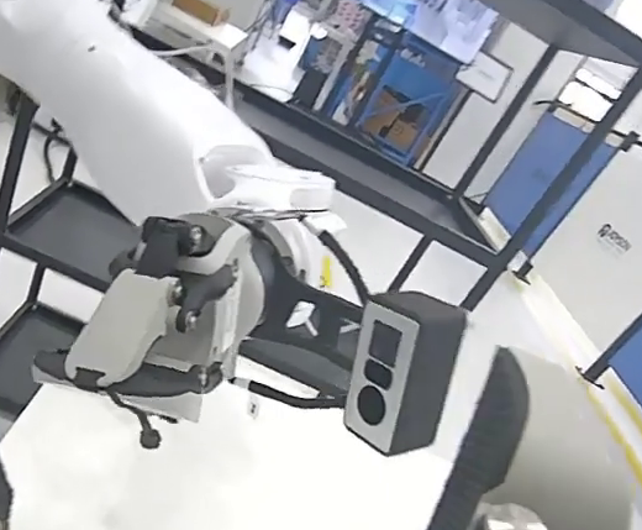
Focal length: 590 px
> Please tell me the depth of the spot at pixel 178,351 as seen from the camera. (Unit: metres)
0.246 metres.
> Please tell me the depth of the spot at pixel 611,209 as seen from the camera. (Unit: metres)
3.231 metres.
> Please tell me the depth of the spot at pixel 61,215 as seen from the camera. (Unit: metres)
0.971 metres.
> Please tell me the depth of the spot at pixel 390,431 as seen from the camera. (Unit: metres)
0.247 metres.
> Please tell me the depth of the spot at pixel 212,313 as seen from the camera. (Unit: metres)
0.246 metres.
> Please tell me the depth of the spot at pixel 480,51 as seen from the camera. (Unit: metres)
3.166 metres.
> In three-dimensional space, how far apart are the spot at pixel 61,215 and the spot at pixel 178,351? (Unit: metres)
0.827 metres.
